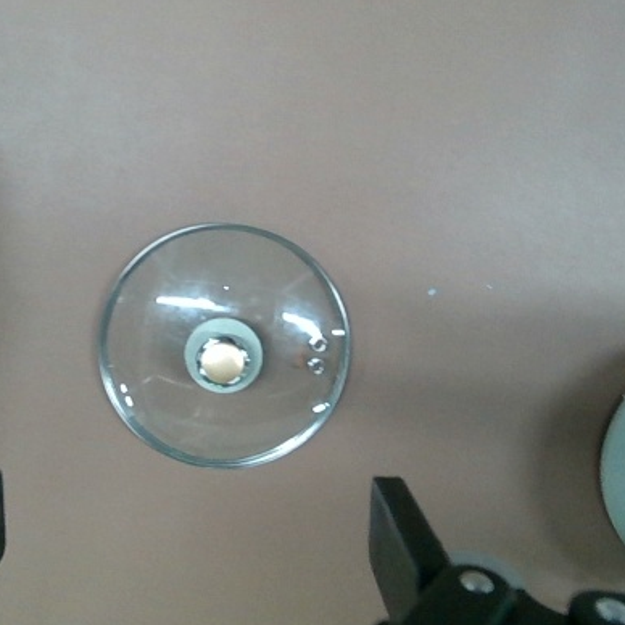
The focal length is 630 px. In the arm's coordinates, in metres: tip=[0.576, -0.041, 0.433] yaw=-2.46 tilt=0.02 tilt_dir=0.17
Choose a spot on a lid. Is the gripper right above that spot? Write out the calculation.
Lid: at (226, 342)
Spot straight below the gripper: (225, 303)
Gap right in the image ≈ 0.001 m
Gap up in the image ≈ -0.029 m
Image right, in the arm's axes = (cos(yaw), sin(yaw)) = (cos(-2.46), sin(-2.46)) = (-0.777, -0.630)
Image up, in the arm's axes = (-sin(yaw), cos(yaw)) = (0.630, -0.777)
Move = gap right × image right + gap up × image up = 0.001 × (-0.777, -0.630) + (-0.029) × (0.630, -0.777) = (-0.019, 0.022) m
Target = tip + move = (0.576, -0.041) + (-0.019, 0.022) = (0.557, -0.019) m
Distance to move = √((-0.019)² + 0.022²) = 0.029 m
Lined up (within 0.02 m)? 0.029 ≥ 0.02, so no
